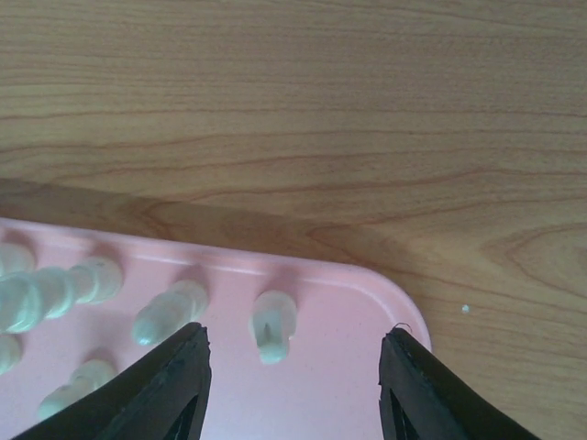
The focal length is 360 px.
Prompt: What distance is the pink tray @ <344, 394> from the camera at?
A: 99 mm B: 69 mm C: 202 mm D: 141 mm
Response: D

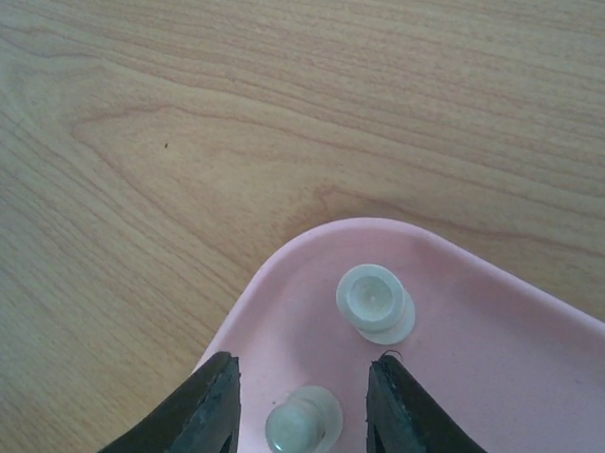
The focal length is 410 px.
Prompt: What distance is the pink tray @ <513, 399> from the camera at?
A: 283 mm B: 164 mm C: 95 mm
Response: C

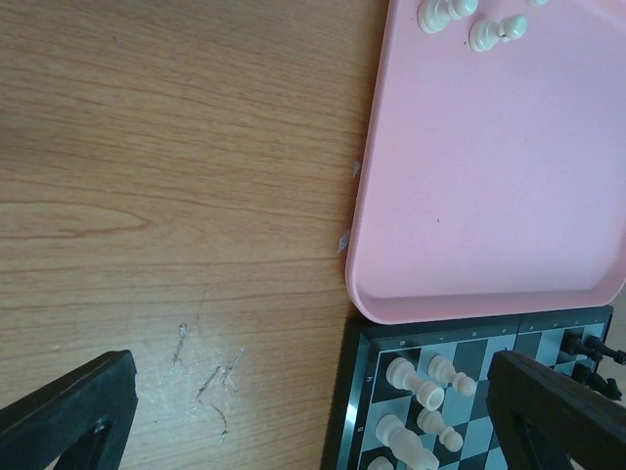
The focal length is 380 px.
Prompt: What distance is the pink tray @ <489, 196> from the camera at?
A: 378 mm B: 249 mm
Response: B

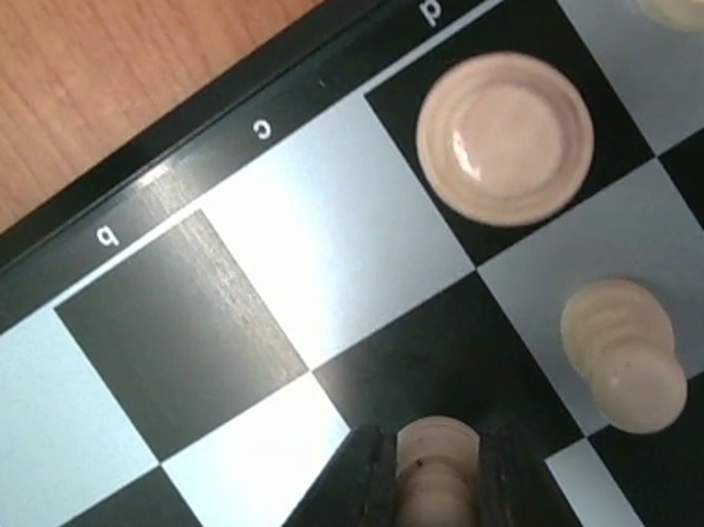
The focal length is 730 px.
Prompt: What distance is the board @ <172, 304> from the camera at?
A: 15 mm B: 61 mm C: 123 mm D: 30 mm
Response: C

